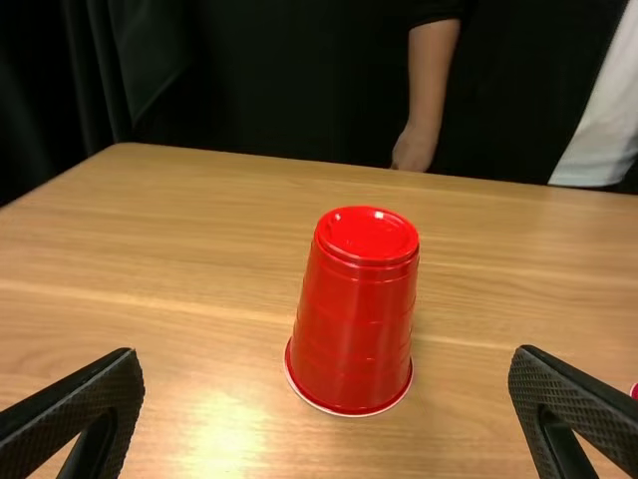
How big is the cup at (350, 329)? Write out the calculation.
Actual size ≈ 13.6 cm
Edges: (346, 415), (357, 207)
Size in the image = √((357 − 346)² + (415 − 207)²) = 208 px
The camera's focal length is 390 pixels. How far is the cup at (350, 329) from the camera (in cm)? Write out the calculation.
Depth = focal length × actual size ÷ size in the image = 390 × 13.6 ÷ 208 = 25.5 cm
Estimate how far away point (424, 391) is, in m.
0.273
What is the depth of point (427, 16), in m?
0.581
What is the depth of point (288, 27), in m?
0.604
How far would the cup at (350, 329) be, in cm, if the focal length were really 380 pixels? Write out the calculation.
Depth = focal length × actual size ÷ size in the image = 380 × 13.6 ÷ 208 = 24.8 cm
